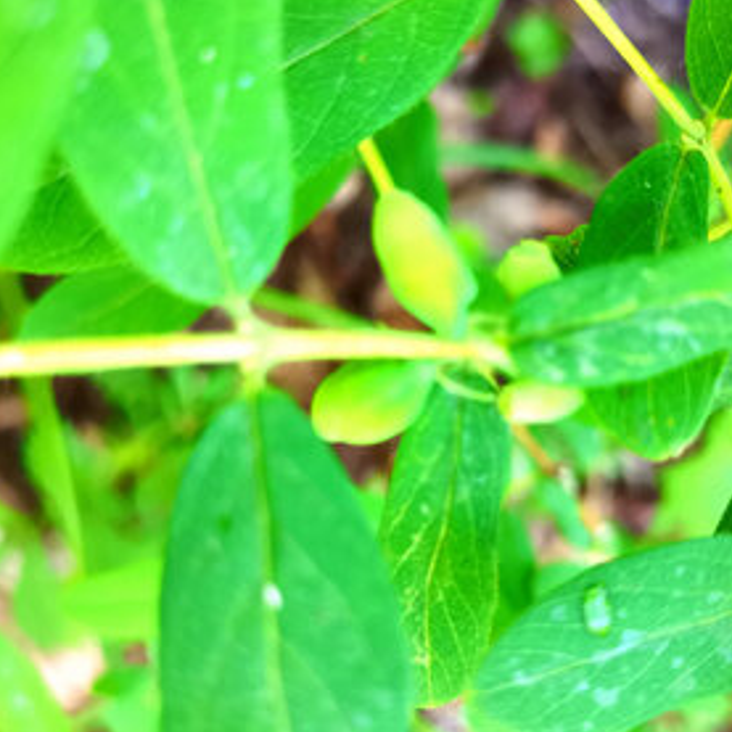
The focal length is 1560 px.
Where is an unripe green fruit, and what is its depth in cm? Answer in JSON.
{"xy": [421, 260], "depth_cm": 14.1}
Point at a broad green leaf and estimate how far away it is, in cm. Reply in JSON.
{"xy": [717, 292], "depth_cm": 13.0}
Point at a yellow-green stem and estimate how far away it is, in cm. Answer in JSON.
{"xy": [646, 75], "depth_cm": 16.8}
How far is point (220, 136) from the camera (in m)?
0.13
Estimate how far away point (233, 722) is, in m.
0.13
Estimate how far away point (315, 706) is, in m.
0.13
